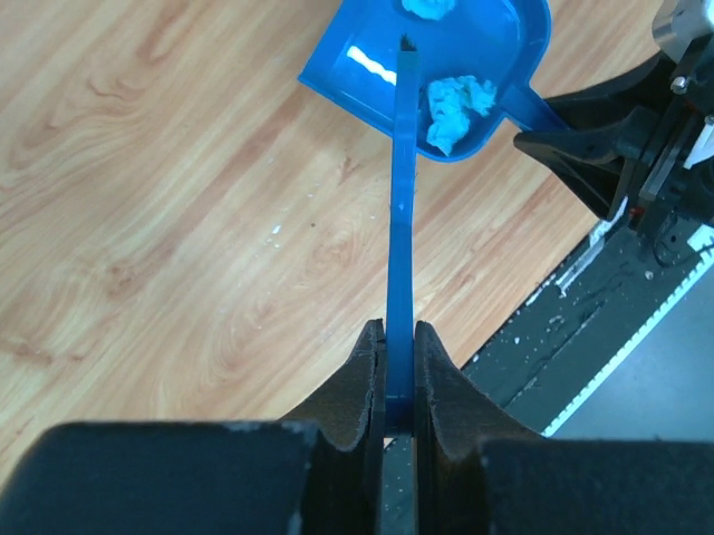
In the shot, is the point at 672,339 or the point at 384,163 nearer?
the point at 384,163

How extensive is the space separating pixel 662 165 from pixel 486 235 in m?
0.236

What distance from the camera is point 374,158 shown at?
1.301 feet

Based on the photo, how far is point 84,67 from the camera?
1.168 ft

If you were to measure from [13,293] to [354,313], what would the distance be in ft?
0.842

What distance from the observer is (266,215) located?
395mm

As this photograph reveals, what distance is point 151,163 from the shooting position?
37.6 cm

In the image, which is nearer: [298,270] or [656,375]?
[298,270]

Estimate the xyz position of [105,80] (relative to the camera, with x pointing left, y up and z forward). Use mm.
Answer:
(177, 132, 360)

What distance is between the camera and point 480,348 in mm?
451

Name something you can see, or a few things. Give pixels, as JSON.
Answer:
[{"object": "brush", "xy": [402, 223]}]

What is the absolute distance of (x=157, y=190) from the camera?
38.1 centimetres

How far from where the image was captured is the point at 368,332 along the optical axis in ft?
0.429

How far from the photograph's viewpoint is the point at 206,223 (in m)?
0.391

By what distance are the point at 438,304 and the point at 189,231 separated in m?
0.218

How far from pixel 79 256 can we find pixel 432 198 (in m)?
0.279

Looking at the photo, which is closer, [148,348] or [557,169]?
[557,169]

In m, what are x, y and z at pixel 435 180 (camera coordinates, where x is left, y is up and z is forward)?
(-0.068, 0.074, 0.408)
